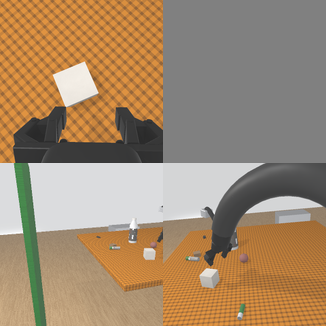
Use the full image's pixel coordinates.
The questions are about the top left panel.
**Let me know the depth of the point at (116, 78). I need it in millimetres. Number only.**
268

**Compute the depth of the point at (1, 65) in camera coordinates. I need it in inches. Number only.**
11.1

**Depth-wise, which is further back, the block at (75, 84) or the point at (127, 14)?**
point at (127, 14)

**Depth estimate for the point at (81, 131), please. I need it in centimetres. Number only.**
25.6

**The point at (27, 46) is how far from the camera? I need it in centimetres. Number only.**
28.5

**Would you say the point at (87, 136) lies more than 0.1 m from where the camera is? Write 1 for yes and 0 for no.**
1

